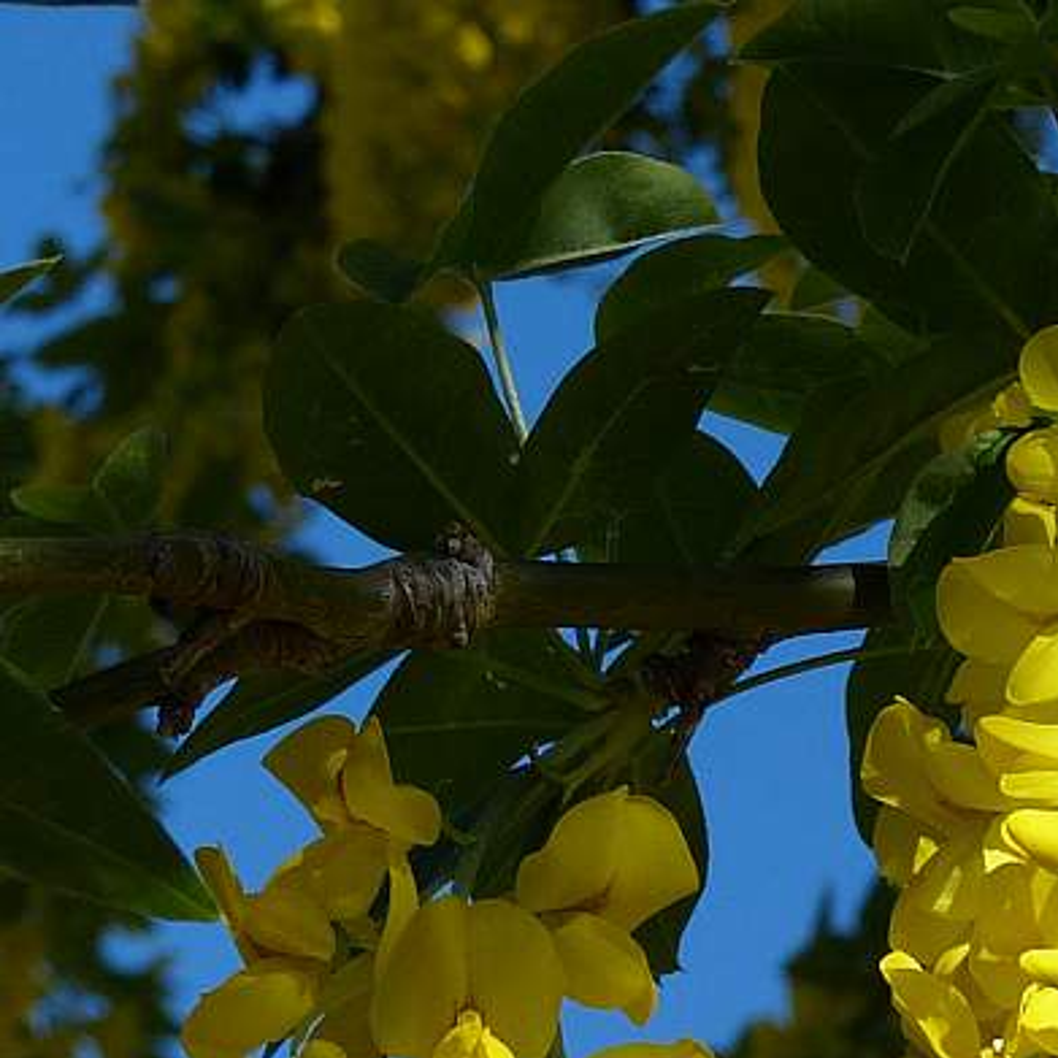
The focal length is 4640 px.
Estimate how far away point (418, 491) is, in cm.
57.9
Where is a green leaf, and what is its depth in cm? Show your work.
Location: (953, 223)
Edges: (764, 101), (1053, 309)
Size in pixels = sqrt((1053 - 764)^2 + (309 - 101)^2) = 356 px
Actual size ≈ 4.4 cm
Distance from the camera = focal length * actual size / size in pixels = 4640 * 4.4 / 356 = 57.3 cm
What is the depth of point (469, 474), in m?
0.577
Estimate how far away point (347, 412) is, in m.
0.577
